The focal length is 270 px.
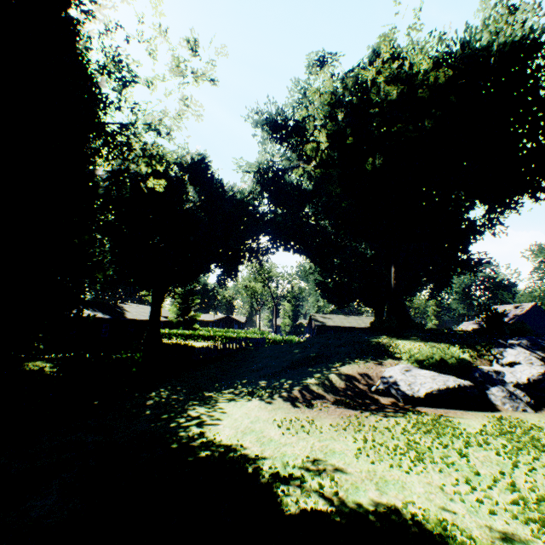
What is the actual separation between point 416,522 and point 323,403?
6659 millimetres

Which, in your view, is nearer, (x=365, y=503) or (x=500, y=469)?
(x=365, y=503)

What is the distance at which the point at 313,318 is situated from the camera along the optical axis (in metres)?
53.7

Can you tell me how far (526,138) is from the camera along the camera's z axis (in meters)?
19.6

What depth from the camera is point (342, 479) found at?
17.5ft

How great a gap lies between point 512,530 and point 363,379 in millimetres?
9095

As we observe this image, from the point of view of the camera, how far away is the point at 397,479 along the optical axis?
547 centimetres

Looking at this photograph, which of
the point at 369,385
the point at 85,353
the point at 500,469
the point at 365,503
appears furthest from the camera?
the point at 85,353

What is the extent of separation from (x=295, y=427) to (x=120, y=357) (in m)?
10.5

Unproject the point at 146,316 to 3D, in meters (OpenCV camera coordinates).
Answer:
(-20.67, 7.17, 44.53)

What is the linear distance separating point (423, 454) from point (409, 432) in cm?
152

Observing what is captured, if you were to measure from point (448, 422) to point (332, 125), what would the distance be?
2440cm

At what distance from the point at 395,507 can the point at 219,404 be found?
24.8 ft

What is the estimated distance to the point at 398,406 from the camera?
1085cm

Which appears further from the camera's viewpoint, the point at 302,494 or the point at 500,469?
the point at 500,469

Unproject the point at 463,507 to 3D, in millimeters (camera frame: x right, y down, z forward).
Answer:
(3289, 4036, 4688)

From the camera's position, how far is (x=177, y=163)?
32.3 metres

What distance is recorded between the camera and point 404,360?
1388 cm

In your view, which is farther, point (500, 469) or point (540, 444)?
point (540, 444)

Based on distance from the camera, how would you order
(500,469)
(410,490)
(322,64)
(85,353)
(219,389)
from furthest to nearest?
1. (322,64)
2. (85,353)
3. (219,389)
4. (500,469)
5. (410,490)

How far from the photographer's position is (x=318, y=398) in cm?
1118

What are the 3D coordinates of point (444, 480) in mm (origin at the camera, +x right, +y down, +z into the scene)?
(3490, 4214, 5516)

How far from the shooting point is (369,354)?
53.1 feet
